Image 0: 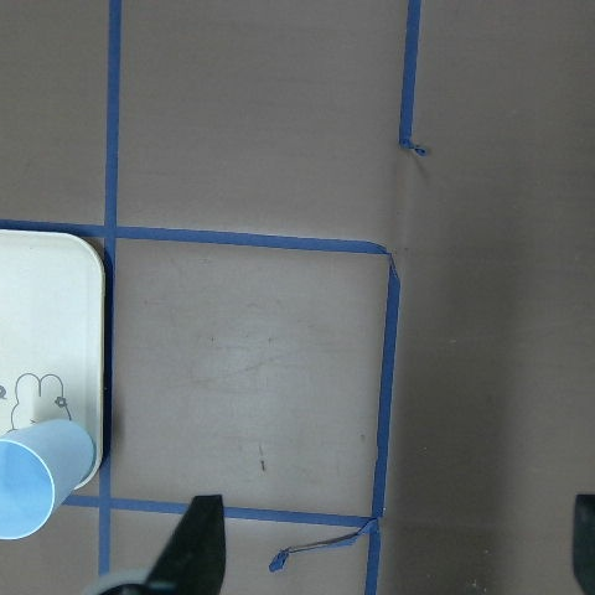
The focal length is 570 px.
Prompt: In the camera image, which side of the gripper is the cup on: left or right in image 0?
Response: Left

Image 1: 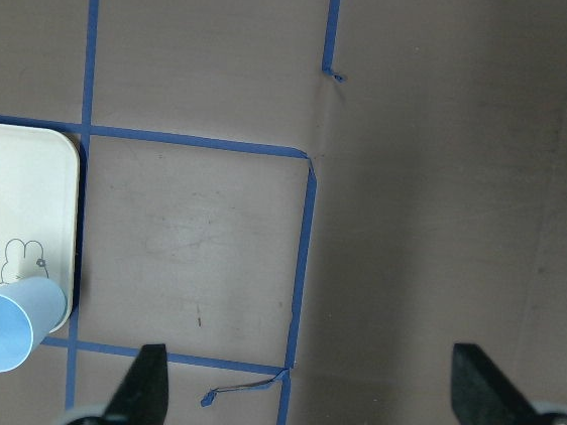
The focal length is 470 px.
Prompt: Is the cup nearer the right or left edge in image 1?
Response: Left

